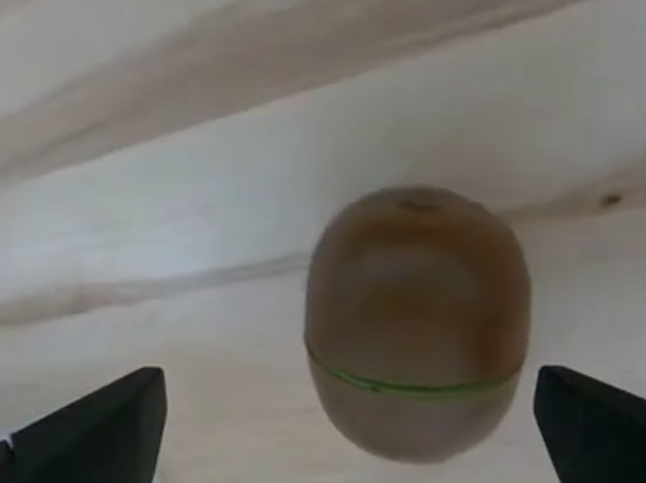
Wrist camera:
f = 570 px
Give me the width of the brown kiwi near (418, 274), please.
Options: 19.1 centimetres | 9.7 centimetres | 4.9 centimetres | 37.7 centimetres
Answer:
4.9 centimetres
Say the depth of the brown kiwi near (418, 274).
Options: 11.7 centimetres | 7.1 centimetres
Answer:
11.7 centimetres
